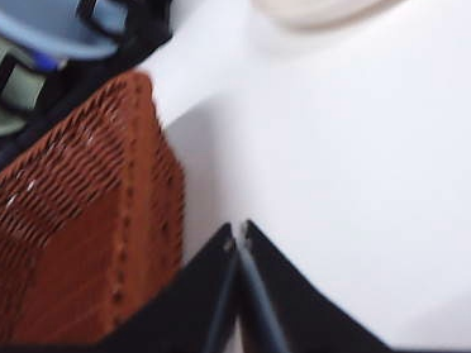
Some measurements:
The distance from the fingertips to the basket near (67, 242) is 0.32 m.
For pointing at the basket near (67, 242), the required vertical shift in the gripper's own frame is down.
